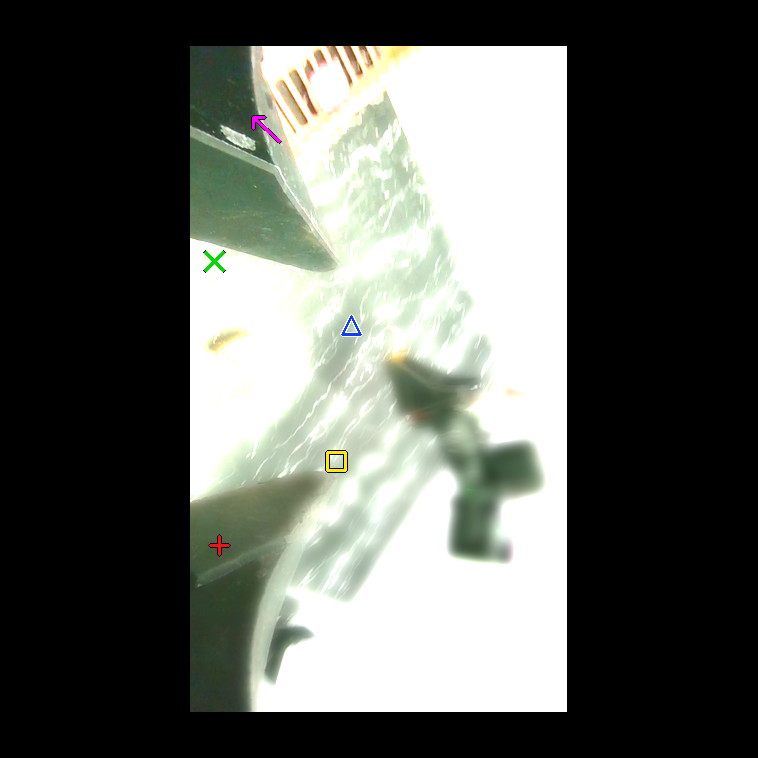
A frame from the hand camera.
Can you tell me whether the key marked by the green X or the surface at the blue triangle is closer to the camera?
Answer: the key marked by the green X
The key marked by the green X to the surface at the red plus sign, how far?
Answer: 42.3 cm
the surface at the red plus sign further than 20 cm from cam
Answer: no
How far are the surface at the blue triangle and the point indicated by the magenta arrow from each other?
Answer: 51.9 cm
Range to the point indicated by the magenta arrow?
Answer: 6.1 cm
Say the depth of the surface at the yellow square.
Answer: 63.8 cm
